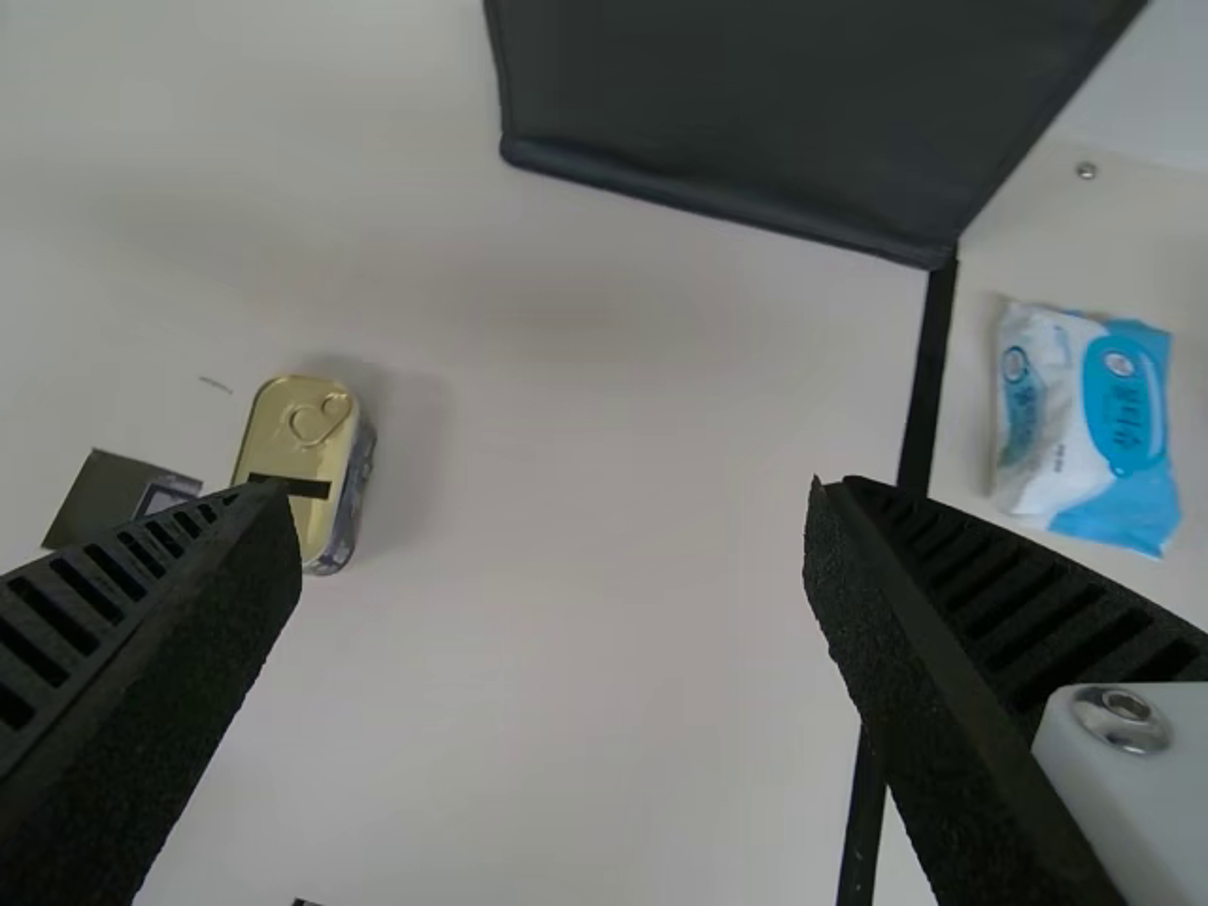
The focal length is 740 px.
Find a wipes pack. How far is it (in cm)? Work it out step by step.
Location: (1080, 467)
Edge pixels: (1085, 537), (1091, 318)
Size in the image = √((1091 - 1085)² + (537 - 318)²) = 219 px
Actual size ≈ 12.3 cm
Distance from the camera = focal length × actual size / size in the image = 740 × 12.3 / 219 = 41.6 cm
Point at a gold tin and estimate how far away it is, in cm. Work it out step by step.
Location: (308, 438)
Edge pixels: (238, 459), (362, 485)
Size in the image = √((362 - 238)² + (485 - 459)²) = 127 px
Actual size ≈ 6.3 cm
Distance from the camera = focal length × actual size / size in the image = 740 × 6.3 / 127 = 36.7 cm
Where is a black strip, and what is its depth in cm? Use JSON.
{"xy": [865, 812], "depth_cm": 37.7}
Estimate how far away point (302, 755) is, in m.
0.38
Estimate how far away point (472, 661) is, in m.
0.39
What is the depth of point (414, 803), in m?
0.37
